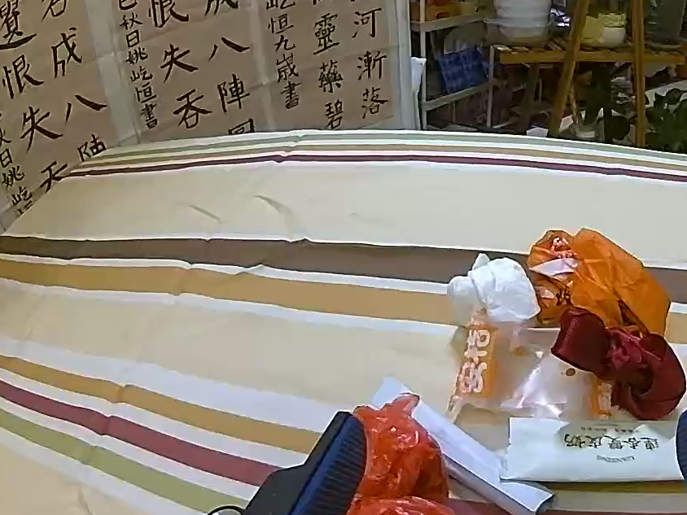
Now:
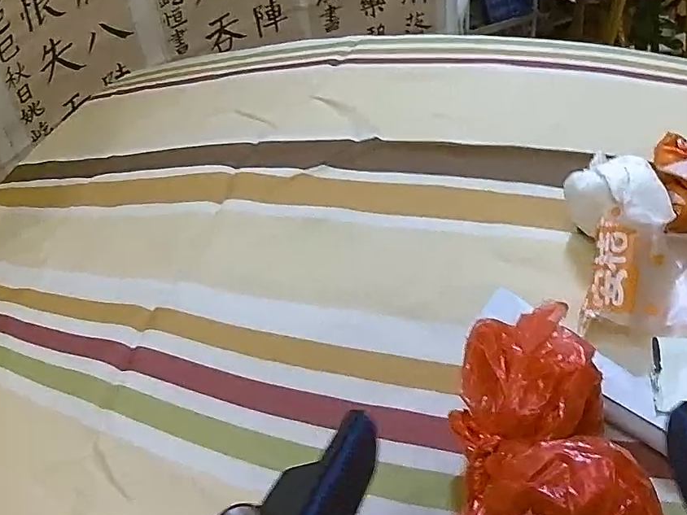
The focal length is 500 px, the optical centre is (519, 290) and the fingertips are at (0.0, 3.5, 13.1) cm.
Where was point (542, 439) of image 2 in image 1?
[383, 497]
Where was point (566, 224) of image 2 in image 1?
[452, 319]
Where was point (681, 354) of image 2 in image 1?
[528, 432]
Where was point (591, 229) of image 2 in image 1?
[466, 326]
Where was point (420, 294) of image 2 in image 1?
[328, 380]
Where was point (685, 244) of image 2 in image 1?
[546, 336]
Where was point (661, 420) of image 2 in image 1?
[503, 486]
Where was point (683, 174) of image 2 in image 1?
[549, 273]
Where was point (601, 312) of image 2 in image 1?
[464, 398]
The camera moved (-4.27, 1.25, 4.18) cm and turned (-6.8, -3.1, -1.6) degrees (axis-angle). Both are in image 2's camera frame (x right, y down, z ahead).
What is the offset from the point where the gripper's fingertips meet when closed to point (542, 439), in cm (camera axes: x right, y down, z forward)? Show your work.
Match in image 1: (383, 497)
Lens distortion: too large to triangulate
Depth by eye ≈ 11.4 cm
Right of the camera = (x - centre x) · depth / focal length = (542 - 519) · 11.4 / 500 = 0.5 cm
Down from the camera = (y - centre y) · depth / focal length = (439 - 290) · 11.4 / 500 = 3.4 cm
From the fingertips = (right, down, depth) - fingertips = (0.5, 3.4, 11.4) - (0.0, 3.5, 13.1) = (0.5, -0.1, -1.7) cm
Between the fingers? yes
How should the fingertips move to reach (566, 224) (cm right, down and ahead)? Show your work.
Match in image 1: (452, 319)
Lens distortion: small
Without the rotation = (452, 319) rotated by (6.8, 3.1, 1.6) degrees = (479, 258)
Parallax in x = 479 - 566 = -87 px
Pixels from centre = 479 - 519 = -40 px
Depth = (focal length · move right - pixels from centre · move ahead) / parallax = (500 · (-4.27) - (-40) · 4.18) / (-87) = (-2135 - (-167.2)) / (-87) = -1967.8 / (-87) = 22.6 cm
Right of the camera = (x - centre x) · depth / focal length = (566 - 519) · 22.6 / 500 = 2.1 cm
Down from the camera = (y - centre y) · depth / focal length = (224 - 290) · 22.6 / 500 = -3.0 cm
From the fingertips = (right, down, depth) - fingertips = (2.1, -3.0, 22.6) - (0.0, 3.5, 13.1) = (2.1, -6.5, 9.5) cm
Between the fingers? no
